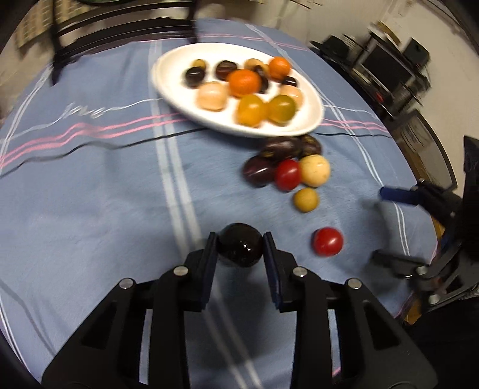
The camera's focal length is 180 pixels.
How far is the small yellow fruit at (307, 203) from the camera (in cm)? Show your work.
Physical size ≈ 2.5 cm
Opposite edges: (300, 189), (311, 211)
Size in the image = sqrt((311 - 300)^2 + (211 - 189)^2) = 25 px
Depth = focal length * physical size / size in the image = 180 * 2.5 / 25 = 18.0 cm
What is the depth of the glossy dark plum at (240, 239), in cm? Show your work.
Physical size ≈ 2.9 cm
Opposite edges: (240, 222), (240, 267)
Size in the image = 267 - 222 = 45 px
Depth = focal length * physical size / size in the image = 180 * 2.9 / 45 = 11.6 cm
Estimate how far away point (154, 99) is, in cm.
20.6
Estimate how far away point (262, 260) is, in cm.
15.1
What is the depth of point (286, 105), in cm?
20.5
